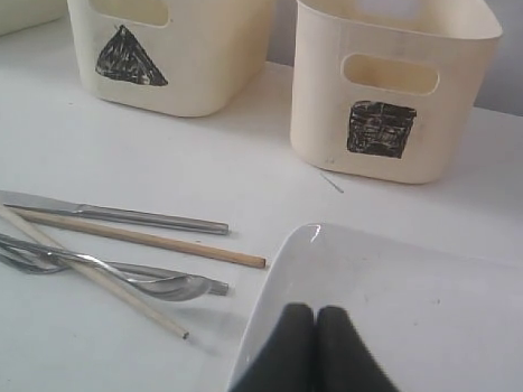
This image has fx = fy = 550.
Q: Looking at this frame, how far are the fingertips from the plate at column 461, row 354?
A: About 260 mm.
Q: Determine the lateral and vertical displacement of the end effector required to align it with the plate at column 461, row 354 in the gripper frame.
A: 95 mm right, 146 mm down.
